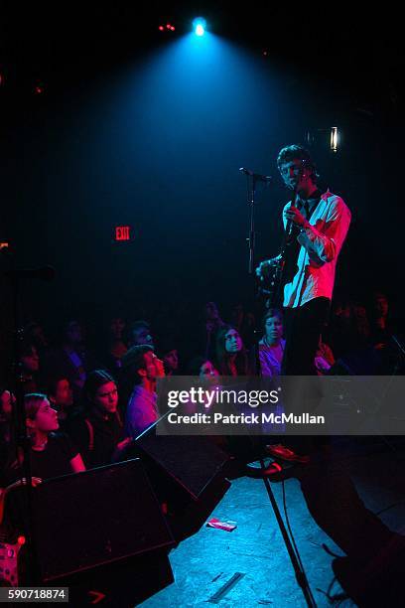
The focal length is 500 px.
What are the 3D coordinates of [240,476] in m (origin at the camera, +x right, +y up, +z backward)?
(0.31, -1.40, -4.05)

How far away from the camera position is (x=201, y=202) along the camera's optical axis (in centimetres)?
796

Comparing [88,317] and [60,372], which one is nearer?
[60,372]

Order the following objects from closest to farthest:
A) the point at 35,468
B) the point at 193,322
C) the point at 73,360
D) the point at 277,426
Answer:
the point at 35,468 → the point at 277,426 → the point at 73,360 → the point at 193,322

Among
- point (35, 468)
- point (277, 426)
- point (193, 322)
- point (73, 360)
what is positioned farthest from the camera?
point (193, 322)

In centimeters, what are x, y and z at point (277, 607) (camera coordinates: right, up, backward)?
(35, -142, -234)

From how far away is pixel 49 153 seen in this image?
7.75 metres

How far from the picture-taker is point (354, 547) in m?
2.85

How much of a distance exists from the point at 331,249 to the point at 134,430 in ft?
8.90

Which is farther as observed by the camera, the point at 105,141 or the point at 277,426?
the point at 105,141

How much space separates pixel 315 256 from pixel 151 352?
194 centimetres

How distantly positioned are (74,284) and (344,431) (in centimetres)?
488

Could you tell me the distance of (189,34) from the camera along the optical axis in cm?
702

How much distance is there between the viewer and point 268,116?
725 cm

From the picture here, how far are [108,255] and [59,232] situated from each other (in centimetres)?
87

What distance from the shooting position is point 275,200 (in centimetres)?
682

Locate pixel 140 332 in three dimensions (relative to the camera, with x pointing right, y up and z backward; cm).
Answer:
(-74, -34, -599)

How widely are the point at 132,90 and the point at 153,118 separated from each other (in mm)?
528

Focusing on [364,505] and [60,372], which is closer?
[364,505]

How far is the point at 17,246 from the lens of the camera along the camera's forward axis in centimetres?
764

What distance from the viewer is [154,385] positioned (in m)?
4.83

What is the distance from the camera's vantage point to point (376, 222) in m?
6.83

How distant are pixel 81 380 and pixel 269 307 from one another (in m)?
2.30
